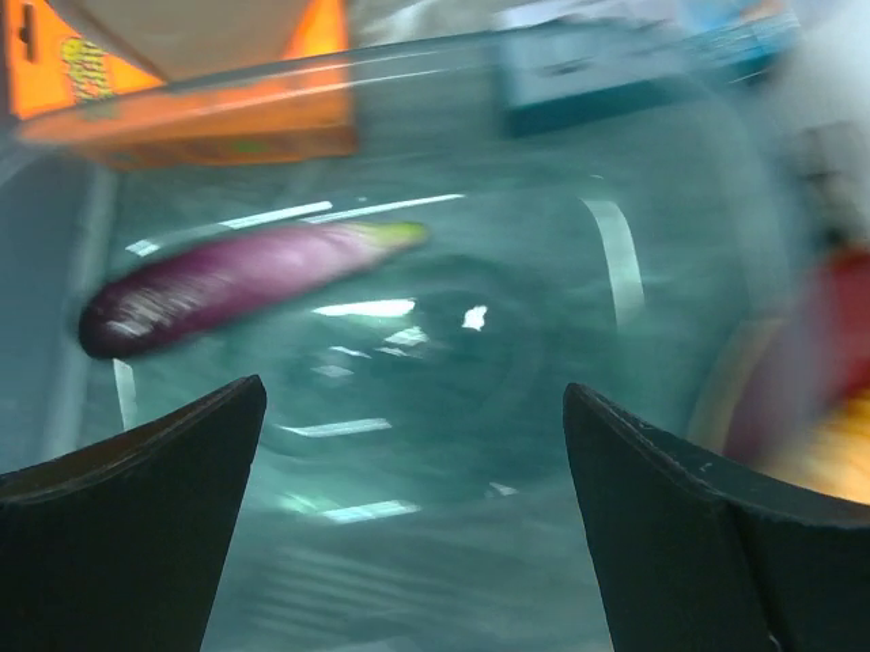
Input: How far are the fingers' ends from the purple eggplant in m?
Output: 0.148 m
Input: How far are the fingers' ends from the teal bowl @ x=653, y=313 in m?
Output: 0.192 m
